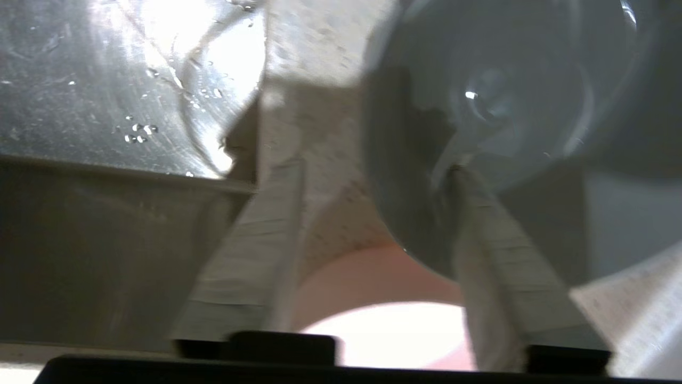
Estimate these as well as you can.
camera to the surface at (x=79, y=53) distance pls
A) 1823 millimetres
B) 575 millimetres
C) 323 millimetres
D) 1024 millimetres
C
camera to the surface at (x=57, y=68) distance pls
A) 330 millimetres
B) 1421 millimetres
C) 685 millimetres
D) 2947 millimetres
A
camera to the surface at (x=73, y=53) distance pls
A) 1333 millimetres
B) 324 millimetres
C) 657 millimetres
B
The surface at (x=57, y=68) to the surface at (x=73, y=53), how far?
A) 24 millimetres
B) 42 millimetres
A
